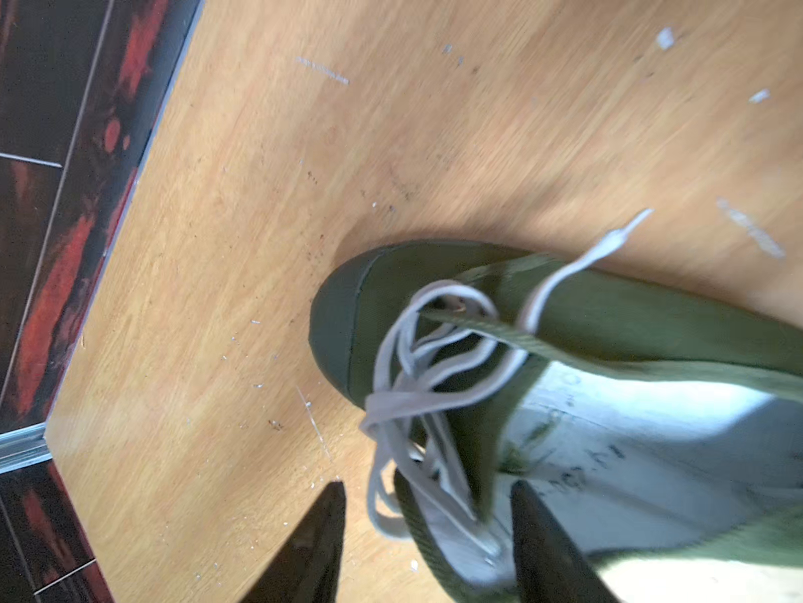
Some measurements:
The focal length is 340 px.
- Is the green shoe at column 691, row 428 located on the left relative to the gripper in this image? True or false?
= false
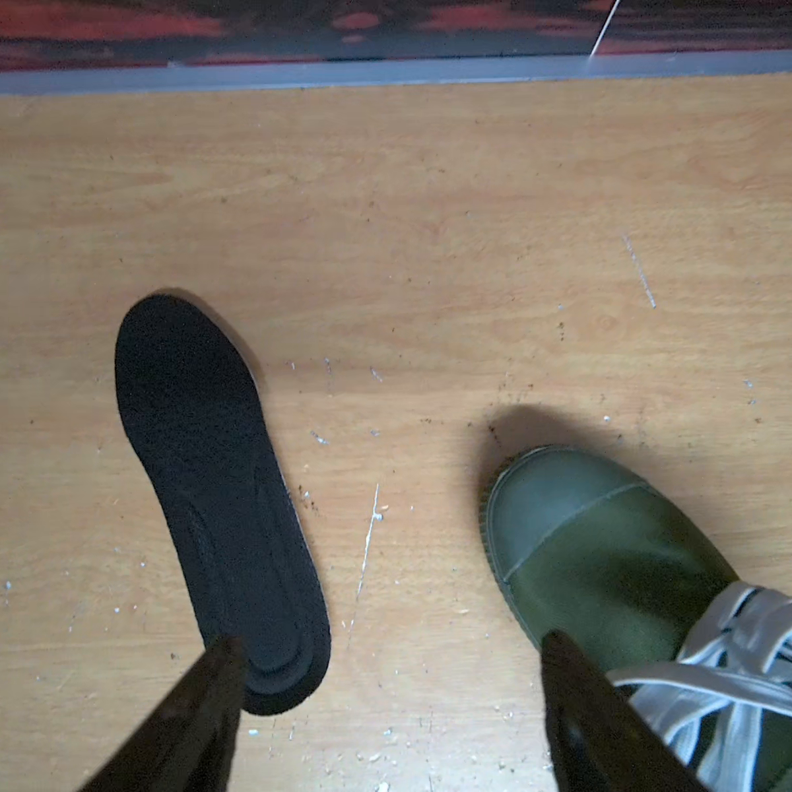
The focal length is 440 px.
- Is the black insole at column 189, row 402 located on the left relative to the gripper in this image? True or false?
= true
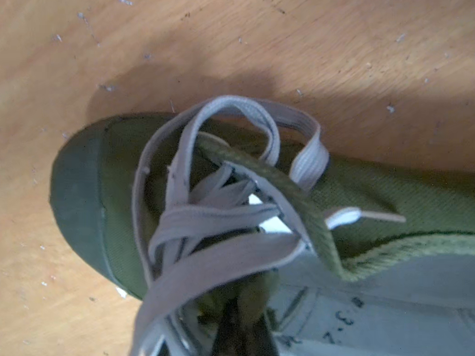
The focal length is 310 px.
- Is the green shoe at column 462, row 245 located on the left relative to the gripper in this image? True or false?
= false
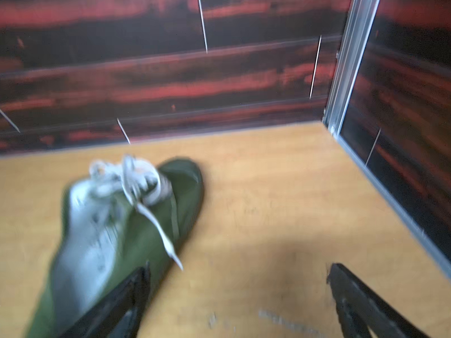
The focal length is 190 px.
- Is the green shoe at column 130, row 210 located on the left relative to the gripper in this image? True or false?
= true
